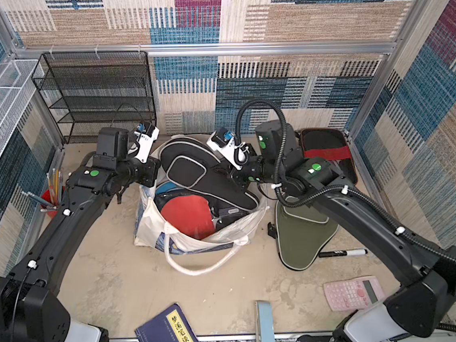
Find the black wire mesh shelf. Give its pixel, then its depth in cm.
(108, 92), 111.7 cm
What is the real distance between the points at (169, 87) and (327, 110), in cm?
62.0
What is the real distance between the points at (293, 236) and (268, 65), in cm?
56.9
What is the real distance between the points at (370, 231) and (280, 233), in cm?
49.3
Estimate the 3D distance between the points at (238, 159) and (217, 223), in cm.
32.5
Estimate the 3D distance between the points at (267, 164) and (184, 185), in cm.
27.9
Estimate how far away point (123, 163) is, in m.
0.664
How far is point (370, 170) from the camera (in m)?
1.159
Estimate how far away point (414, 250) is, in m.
0.440
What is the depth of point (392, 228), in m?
0.459
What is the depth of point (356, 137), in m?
1.248
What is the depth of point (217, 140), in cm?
61.7
